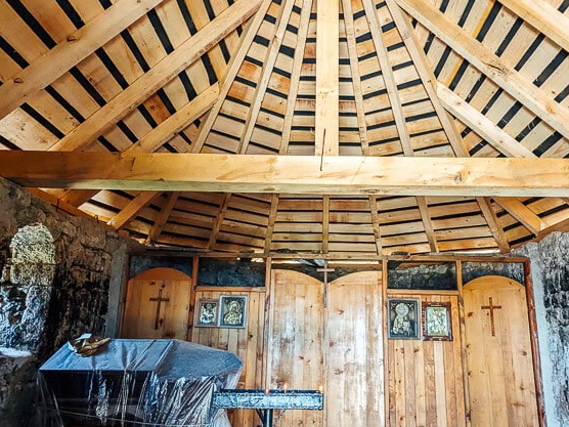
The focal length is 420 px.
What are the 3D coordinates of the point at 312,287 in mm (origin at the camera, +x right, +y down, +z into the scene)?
(339, 866, 4865)

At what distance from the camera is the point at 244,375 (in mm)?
4576

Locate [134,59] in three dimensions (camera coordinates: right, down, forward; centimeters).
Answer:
(-99, -102, 305)

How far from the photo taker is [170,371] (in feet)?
9.05

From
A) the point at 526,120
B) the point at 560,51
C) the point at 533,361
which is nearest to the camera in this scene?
the point at 560,51

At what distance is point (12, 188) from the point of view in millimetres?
3148

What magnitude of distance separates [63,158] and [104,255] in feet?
5.65

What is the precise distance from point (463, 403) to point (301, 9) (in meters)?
4.09

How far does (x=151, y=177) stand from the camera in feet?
9.19

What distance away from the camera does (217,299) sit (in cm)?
486

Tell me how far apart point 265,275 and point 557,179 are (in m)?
3.16

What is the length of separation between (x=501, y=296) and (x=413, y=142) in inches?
81.4

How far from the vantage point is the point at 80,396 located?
9.25ft

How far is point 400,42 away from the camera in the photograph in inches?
132

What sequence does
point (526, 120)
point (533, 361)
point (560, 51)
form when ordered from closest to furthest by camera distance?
point (560, 51) < point (526, 120) < point (533, 361)

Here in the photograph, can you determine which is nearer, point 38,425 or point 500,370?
point 38,425

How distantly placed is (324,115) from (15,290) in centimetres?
260

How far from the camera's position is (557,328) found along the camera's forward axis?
3.99 metres

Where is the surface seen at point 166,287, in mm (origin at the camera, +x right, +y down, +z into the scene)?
(-1330, 856, 4910)

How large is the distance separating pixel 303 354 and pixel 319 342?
0.23 meters

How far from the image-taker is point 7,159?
290 centimetres

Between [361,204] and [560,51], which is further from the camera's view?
[361,204]

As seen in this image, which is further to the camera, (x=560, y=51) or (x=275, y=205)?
(x=275, y=205)
